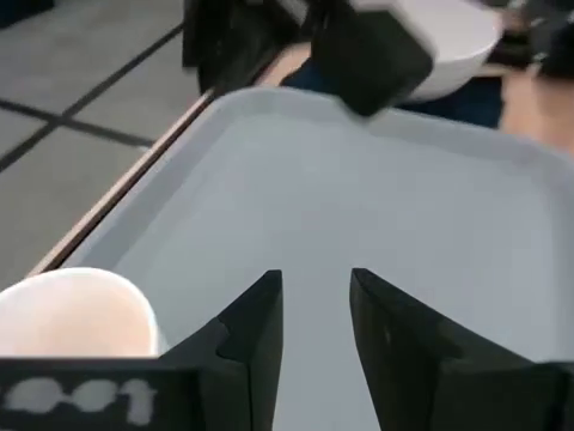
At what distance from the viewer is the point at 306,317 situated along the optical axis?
0.26 metres

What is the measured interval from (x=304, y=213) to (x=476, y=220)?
0.14 meters

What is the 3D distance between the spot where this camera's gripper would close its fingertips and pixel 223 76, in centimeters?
15.4

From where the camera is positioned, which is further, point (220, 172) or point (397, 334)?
point (220, 172)

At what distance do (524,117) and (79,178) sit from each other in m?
1.59

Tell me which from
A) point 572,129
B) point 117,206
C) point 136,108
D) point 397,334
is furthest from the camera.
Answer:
point 136,108

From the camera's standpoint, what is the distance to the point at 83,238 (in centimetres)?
28.5

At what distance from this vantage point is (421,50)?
0.17 metres

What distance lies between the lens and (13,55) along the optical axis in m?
2.27

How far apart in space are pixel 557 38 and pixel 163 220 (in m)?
0.52

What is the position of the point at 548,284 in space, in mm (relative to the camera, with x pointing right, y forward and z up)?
(186, 274, -49)

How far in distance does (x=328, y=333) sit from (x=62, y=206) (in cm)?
149.9

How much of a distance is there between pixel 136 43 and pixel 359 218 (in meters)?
2.52

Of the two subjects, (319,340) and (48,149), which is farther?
(48,149)

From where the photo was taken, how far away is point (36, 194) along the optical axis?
1.50 m

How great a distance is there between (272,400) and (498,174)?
13.39 inches

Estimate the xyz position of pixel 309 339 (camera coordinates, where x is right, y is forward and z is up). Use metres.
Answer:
(0.014, 0.247, -0.079)

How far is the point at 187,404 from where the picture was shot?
35 millimetres

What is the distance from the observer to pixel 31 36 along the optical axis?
96.30 inches

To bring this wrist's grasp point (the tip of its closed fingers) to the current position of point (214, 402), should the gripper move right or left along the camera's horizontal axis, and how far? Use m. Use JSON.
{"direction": "left", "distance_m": 0.017}

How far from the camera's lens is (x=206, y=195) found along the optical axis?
333mm

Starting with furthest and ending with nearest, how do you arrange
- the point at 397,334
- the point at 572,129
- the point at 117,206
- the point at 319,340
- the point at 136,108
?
the point at 136,108 → the point at 572,129 → the point at 117,206 → the point at 319,340 → the point at 397,334

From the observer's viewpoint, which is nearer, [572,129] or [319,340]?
[319,340]

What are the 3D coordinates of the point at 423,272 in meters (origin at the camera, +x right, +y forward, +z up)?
(0.099, 0.281, -0.041)

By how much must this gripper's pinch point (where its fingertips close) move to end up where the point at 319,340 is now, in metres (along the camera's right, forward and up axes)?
(0.012, 0.137, -0.060)

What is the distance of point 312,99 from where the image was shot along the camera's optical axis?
39.8cm

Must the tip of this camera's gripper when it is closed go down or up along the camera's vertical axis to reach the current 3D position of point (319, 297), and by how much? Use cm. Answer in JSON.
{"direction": "down", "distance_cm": 3.7}
